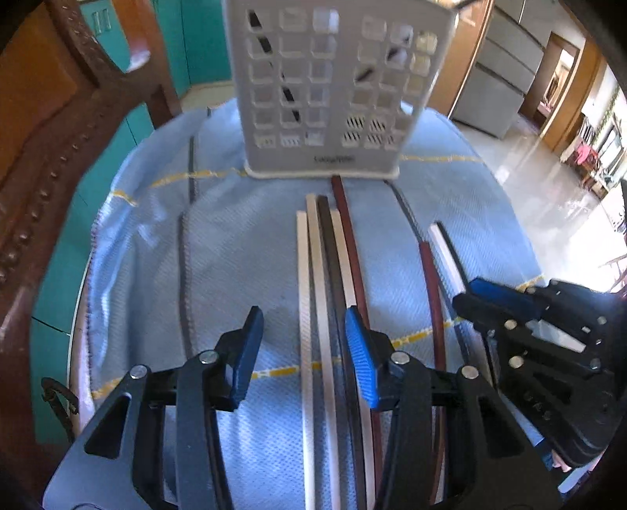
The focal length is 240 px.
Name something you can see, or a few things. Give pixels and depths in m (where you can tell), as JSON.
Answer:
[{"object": "carved wooden chair", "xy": [59, 137]}, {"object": "white perforated utensil holder", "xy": [325, 90], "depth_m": 0.128}, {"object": "blue cloth", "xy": [235, 255], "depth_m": 0.149}]

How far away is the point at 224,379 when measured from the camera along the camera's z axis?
2.79 inches

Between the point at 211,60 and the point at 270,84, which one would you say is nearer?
the point at 270,84

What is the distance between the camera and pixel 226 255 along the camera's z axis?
0.487 feet

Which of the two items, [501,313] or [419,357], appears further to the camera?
[419,357]

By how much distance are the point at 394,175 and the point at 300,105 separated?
4.22 inches

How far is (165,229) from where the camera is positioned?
5.98 inches

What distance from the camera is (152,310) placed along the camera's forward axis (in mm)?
123

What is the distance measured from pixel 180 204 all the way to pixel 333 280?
12.4 centimetres

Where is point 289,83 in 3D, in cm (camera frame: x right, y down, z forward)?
(-0.8, -10.4, 12.2)

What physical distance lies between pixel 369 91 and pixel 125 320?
0.209 meters

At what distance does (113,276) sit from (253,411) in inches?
4.80

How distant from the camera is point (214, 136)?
0.665 ft

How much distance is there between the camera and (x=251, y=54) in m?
0.102

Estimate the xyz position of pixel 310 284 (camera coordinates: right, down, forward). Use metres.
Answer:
(0.005, 0.019, 0.145)

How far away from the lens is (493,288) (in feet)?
0.401

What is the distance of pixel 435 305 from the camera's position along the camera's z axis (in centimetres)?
14.1
